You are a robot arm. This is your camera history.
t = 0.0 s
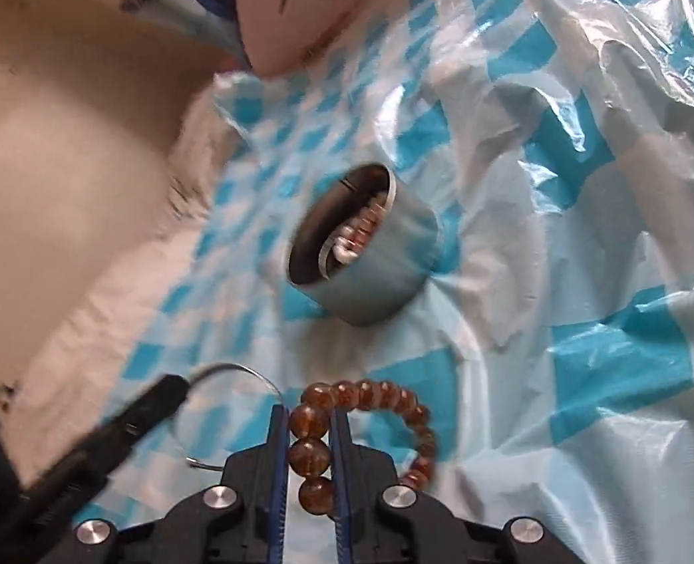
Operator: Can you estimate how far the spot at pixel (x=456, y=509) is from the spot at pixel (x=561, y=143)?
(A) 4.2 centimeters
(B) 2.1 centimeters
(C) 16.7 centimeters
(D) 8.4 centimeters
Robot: C
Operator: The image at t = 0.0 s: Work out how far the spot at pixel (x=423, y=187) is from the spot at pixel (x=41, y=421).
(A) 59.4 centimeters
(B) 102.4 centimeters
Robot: A
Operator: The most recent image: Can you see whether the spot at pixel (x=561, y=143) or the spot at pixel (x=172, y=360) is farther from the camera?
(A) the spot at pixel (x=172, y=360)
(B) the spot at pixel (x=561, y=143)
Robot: A
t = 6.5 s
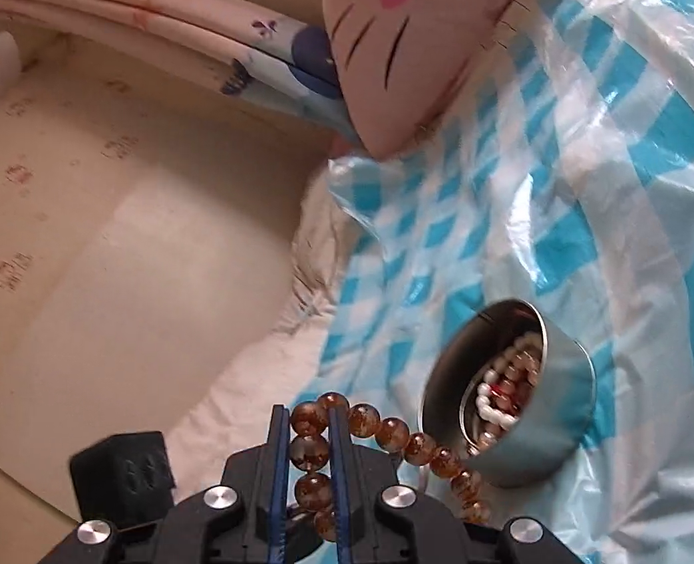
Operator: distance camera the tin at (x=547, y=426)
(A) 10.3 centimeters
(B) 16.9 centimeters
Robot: B
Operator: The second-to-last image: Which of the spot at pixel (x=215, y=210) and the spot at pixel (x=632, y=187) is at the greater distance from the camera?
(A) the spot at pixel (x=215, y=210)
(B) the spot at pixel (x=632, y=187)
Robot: A
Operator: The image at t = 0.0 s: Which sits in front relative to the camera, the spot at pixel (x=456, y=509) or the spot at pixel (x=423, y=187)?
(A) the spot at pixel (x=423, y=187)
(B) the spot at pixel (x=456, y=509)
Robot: B
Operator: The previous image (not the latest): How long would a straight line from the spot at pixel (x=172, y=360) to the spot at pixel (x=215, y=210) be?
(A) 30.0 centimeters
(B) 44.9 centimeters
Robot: A
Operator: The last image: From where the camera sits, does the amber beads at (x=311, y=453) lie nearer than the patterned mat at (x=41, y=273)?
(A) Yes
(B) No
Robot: A
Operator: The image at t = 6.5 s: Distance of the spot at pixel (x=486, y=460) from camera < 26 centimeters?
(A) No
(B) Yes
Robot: B
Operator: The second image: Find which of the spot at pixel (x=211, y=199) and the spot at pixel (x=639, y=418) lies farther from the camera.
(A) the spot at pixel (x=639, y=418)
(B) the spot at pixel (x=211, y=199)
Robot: B
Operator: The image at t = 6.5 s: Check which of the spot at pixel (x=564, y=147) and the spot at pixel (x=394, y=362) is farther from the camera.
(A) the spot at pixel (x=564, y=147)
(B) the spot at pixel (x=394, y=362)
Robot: B
